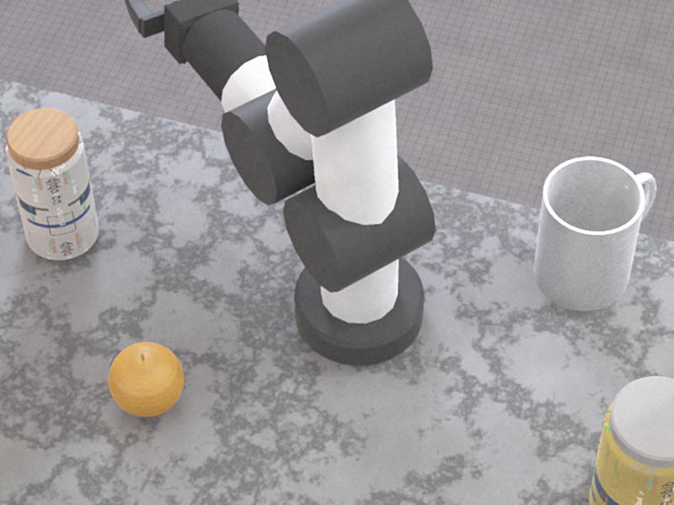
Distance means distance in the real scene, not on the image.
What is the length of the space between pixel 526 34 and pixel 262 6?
476 millimetres

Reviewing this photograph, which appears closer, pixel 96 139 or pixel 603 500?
pixel 603 500

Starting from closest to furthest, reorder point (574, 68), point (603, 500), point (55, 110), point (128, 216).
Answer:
1. point (603, 500)
2. point (55, 110)
3. point (128, 216)
4. point (574, 68)

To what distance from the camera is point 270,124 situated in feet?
4.934

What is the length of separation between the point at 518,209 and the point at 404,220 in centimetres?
24.6

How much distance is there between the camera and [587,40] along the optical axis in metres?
3.145

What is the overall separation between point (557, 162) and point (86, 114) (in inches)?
52.13

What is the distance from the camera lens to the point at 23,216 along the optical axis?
165.4 cm

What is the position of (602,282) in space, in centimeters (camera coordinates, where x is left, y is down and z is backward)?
(-24.1, 2.7, -161.6)

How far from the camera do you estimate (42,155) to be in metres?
1.577

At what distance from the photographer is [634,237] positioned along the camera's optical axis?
62.79 inches

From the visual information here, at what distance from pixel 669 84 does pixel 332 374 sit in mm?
1631

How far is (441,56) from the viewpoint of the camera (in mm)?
3125

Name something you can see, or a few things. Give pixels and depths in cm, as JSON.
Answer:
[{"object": "mug", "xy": [584, 255], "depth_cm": 158.3}]

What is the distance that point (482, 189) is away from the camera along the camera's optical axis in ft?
9.641

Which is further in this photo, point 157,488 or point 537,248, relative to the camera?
point 537,248

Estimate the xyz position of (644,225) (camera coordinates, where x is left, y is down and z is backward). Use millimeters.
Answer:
(-498, -43, -2889)

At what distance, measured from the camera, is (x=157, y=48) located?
10.315 ft
